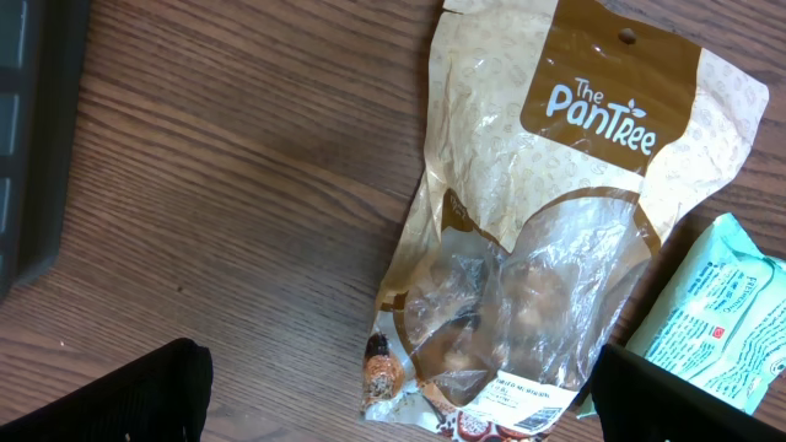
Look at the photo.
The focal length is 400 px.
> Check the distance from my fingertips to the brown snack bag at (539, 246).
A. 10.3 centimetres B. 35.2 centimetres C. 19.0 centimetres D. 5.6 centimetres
A
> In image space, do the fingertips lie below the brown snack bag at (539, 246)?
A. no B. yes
B
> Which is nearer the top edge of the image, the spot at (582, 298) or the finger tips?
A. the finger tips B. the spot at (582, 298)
B
